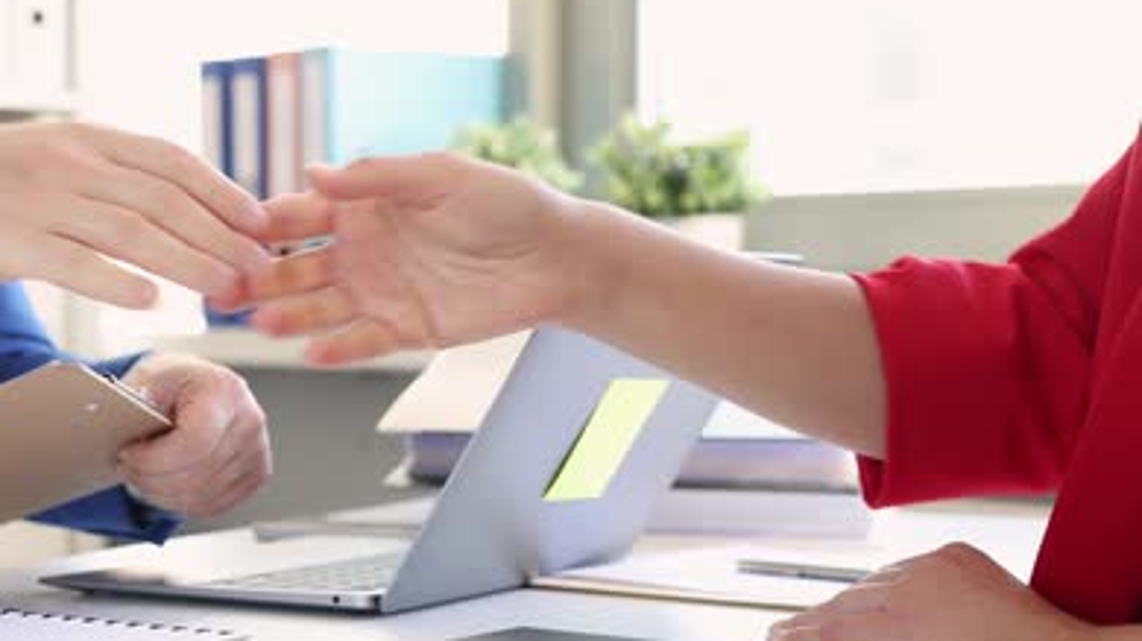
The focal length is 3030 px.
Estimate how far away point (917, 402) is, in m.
1.40
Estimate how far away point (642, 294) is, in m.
1.37
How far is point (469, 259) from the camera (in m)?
1.31
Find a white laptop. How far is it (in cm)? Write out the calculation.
Position in the image: (490, 504)
Endpoints: (45, 580), (713, 405)
Size in the image = √((713 − 45)² + (580 − 405)²) = 691 px
Actual size ≈ 32.6 cm
Depth = focal length × actual size / size in the image = 3030 × 32.6 / 691 = 142.9 cm
